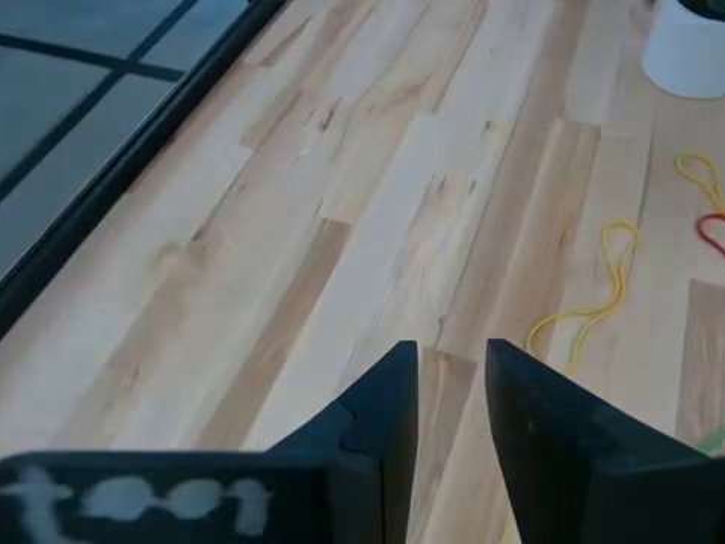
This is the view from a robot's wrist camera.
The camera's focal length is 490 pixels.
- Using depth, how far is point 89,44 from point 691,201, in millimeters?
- 2517 mm
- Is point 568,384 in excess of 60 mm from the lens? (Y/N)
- Y
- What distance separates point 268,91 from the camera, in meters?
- 0.532 m
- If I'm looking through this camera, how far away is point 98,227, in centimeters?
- 45.9 cm
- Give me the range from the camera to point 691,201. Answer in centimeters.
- 37.9 cm
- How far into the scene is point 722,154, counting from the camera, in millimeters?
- 399 mm
